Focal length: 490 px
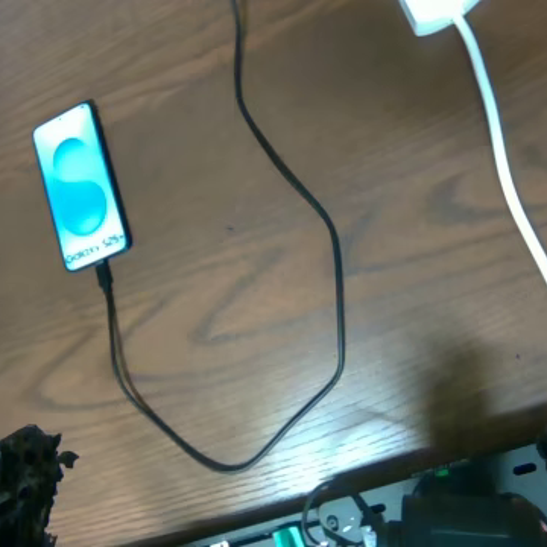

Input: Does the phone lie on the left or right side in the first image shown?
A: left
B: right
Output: A
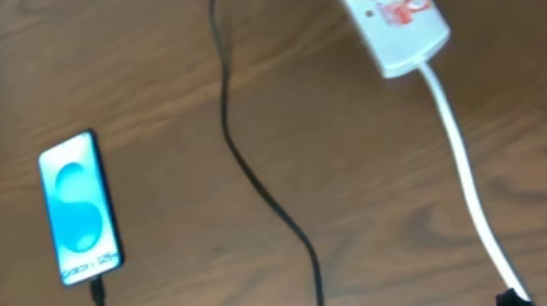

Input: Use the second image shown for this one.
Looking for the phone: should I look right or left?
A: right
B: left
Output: B
